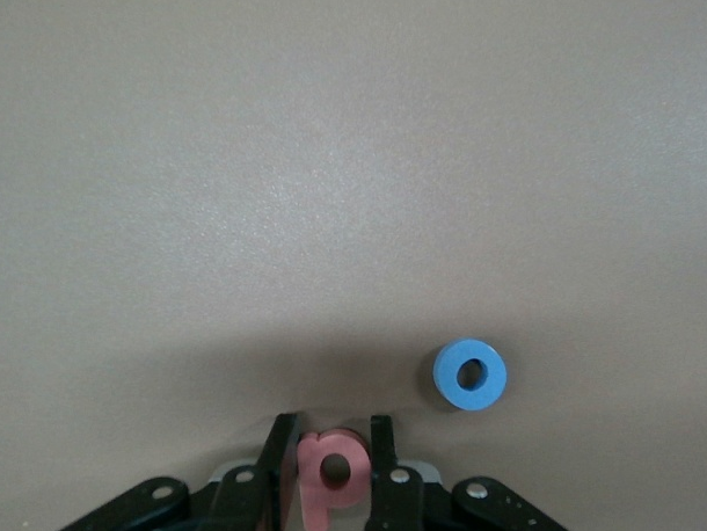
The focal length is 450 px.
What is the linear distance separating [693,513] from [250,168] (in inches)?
8.24

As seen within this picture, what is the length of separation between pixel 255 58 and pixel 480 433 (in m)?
0.16

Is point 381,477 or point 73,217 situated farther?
point 73,217

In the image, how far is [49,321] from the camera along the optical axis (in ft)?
0.51

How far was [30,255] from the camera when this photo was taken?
0.516ft

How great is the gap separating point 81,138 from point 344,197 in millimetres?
95

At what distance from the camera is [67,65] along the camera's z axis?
0.16m

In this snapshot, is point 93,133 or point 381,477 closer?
point 381,477

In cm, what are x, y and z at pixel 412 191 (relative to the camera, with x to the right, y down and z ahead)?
(2.2, -2.7, 16.5)

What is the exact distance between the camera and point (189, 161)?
0.16m

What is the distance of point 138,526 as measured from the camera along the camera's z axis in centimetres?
9.8

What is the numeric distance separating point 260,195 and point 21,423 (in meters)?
0.11

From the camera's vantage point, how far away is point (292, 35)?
16.5cm

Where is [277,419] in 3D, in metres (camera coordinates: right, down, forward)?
(-0.026, 0.054, 0.156)

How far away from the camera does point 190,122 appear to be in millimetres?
162

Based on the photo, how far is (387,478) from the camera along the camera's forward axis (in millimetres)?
116

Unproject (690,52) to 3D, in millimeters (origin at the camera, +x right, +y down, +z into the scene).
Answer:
(131, -83, 173)

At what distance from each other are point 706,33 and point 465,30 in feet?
0.31

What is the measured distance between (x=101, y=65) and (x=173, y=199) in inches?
2.15

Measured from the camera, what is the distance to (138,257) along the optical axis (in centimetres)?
15.9

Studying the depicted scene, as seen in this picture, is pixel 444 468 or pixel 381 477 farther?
pixel 444 468
